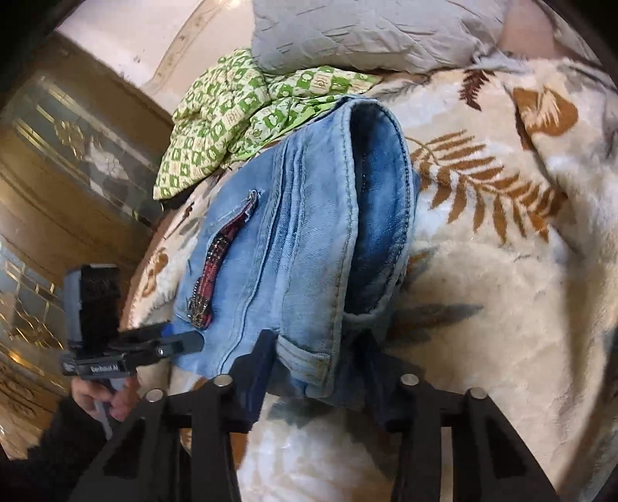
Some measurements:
Query: Is the distance from the camera to point x=135, y=165 greater than the distance to point x=267, y=370?
Result: Yes
Query: Which is closer to the camera if you compare point x=233, y=106 and point x=353, y=288?
Result: Point x=353, y=288
Query: Need the closer of point x=408, y=143 and point x=362, y=143 to the camera.
Result: Point x=362, y=143
Query: Using depth, how far is point x=233, y=106 from point x=362, y=143?
Result: 434 millimetres
Query: Give me the depth of point x=300, y=461.
Result: 119 millimetres
